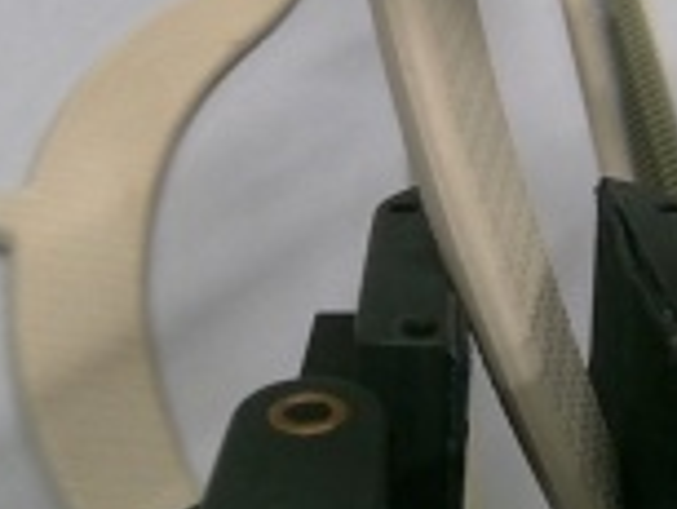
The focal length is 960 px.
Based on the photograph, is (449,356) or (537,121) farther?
(537,121)

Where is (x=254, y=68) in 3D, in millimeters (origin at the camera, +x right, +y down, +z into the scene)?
(-15, -34, 177)

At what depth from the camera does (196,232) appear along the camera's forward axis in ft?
0.515

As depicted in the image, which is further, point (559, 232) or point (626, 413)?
point (559, 232)

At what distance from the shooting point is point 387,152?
0.580 feet

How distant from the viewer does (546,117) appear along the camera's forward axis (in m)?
0.193

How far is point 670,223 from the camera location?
0.092 m

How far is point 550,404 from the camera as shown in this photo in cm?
8.6

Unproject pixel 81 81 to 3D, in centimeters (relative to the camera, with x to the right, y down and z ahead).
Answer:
(-4.2, -2.9, 16.4)

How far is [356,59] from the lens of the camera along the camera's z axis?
186 mm

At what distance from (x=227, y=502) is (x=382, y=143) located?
0.121 m

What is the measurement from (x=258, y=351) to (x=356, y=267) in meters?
0.023

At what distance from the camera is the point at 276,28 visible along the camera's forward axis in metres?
0.184

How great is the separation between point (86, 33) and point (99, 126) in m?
0.021

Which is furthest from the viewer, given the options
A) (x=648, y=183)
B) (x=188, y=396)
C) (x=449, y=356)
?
(x=648, y=183)

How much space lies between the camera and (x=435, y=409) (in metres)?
0.077

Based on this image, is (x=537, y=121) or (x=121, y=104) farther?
(x=537, y=121)

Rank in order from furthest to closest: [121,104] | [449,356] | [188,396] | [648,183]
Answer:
[648,183] → [121,104] → [188,396] → [449,356]

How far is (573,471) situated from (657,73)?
0.471ft

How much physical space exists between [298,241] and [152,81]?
0.038m

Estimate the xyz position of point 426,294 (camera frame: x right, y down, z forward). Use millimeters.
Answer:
(8, 3, 84)

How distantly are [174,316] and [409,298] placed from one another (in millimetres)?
73

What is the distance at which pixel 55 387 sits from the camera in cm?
13.6
